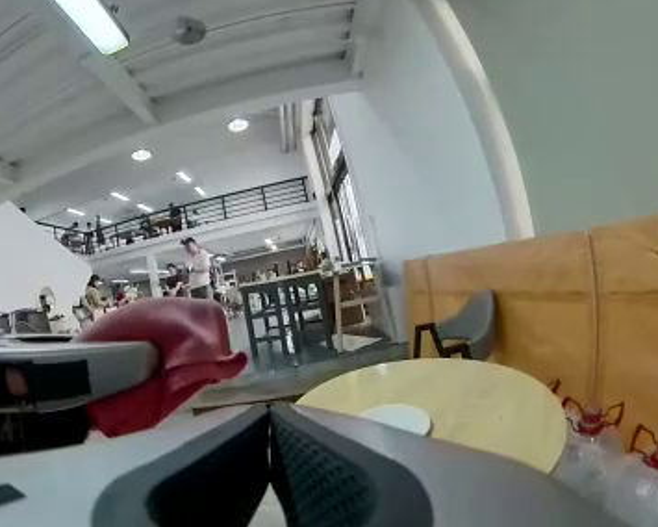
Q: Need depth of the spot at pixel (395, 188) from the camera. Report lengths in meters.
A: Around 2.439 meters
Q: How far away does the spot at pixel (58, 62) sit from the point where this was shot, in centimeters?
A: Around 116.9 centimeters
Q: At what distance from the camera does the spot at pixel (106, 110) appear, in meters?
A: Around 1.892 meters
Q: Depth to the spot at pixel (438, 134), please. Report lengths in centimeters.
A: Around 160.1 centimeters
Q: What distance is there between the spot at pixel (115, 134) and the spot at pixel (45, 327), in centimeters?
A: Around 407.4 centimeters
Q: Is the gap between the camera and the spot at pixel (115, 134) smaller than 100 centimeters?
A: Nope
